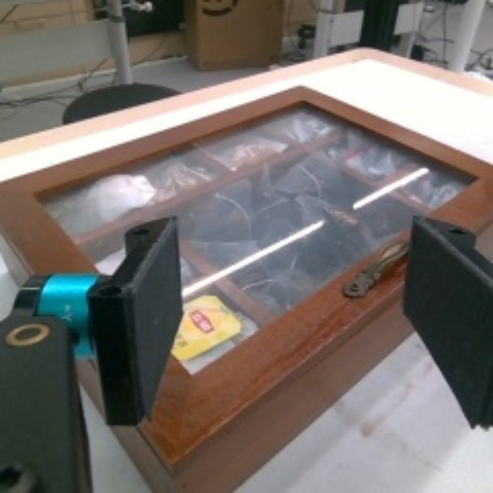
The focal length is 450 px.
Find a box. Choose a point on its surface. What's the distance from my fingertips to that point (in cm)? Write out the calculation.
Where the fingertips would meet: at (292, 275), depth ≈ 11.4 cm
Box: at (231, 25), depth ≈ 251.3 cm
Forward = object depth − fingertip depth = 251.3 − 11.4 = 239.9 cm
Right of the fingertips ≈ -14.5 cm
Down from the fingertips ≈ -125.6 cm
Distance = √(forward² + right² + down²) = √(239.9² + (-14.5)² + (-125.6)²) = 271.2 cm
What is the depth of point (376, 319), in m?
0.196
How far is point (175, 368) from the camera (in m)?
0.162
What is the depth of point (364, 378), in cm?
22.8
